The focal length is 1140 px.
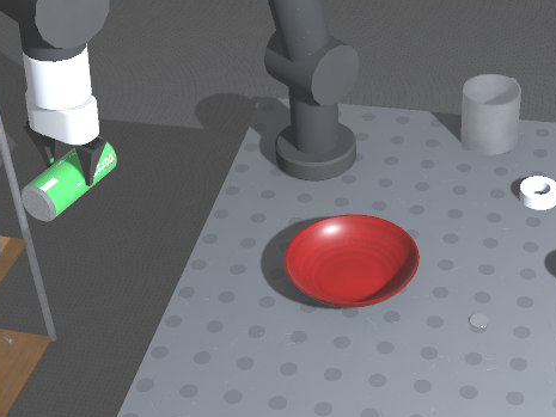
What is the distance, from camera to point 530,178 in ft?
5.587

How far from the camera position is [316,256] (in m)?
1.610

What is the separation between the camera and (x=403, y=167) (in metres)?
1.775

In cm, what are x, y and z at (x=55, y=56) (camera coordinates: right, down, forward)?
(-25.6, -17.6, 133.0)

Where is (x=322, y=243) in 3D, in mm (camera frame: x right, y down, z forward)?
(63, 49, 1622)

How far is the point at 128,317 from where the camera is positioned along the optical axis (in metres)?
2.737

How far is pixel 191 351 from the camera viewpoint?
1.496 meters

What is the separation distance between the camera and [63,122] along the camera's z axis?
54.80 inches

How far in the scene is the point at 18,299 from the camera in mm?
2811

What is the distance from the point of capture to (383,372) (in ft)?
4.740

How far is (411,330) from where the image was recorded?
1.499 meters
